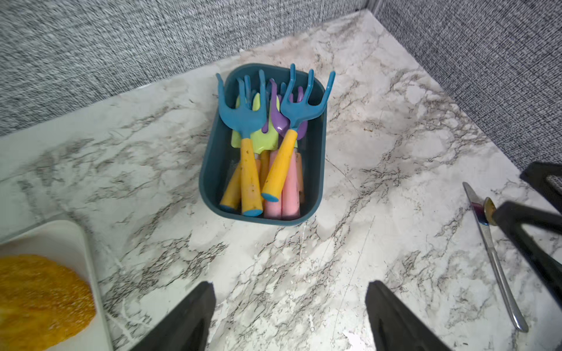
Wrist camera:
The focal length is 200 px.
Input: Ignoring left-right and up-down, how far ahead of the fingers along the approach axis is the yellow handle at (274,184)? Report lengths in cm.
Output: 15.3
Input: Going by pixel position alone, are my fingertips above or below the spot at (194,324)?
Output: above
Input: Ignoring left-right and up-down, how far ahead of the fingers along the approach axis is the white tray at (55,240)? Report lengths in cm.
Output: 13.4
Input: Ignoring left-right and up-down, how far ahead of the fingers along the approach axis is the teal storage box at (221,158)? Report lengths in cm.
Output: 21.0
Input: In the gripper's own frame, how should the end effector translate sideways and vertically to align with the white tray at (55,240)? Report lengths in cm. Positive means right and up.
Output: [-30.5, -9.6]
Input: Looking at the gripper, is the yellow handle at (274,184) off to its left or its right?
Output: left
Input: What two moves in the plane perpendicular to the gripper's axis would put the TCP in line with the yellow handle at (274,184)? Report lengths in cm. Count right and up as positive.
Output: [-1.6, -2.9]
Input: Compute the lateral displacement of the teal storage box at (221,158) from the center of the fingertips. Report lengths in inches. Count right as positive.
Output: -3.8
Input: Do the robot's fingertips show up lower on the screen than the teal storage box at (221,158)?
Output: yes
